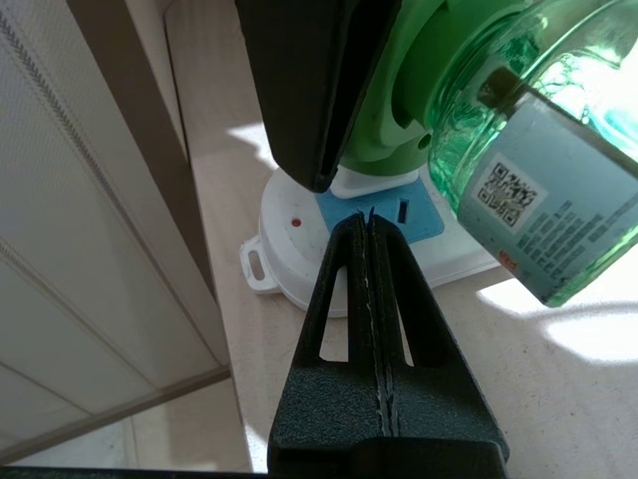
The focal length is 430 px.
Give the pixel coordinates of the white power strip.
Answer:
[293, 246]

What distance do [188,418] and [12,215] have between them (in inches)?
21.91

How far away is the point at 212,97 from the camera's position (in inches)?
9.77

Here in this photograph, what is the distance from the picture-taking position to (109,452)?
0.804 m

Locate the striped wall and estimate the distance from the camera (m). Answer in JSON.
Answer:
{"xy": [33, 199], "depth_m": 0.417}

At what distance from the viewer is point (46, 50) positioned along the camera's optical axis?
0.328m

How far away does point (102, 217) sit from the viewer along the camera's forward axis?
46.4cm

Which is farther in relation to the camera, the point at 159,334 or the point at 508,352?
the point at 159,334

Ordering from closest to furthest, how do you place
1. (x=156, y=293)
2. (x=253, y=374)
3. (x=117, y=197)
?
1. (x=253, y=374)
2. (x=117, y=197)
3. (x=156, y=293)

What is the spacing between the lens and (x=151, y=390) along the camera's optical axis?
0.801 meters

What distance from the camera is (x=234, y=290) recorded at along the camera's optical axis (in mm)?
181

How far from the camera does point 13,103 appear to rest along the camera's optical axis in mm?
347

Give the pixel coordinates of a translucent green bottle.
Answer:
[565, 133]

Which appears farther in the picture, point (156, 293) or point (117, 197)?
point (156, 293)

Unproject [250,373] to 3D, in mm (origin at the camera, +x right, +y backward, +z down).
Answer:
(-25, -159, 49)

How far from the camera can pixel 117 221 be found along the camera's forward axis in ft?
1.558

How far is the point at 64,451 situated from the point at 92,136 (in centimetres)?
69.1

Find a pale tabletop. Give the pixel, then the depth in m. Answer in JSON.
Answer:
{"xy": [500, 372], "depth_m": 0.141}

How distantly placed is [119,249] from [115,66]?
0.374 metres

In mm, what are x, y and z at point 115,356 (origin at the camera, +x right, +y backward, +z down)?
(-312, -672, 179)

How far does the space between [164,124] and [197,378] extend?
725 millimetres
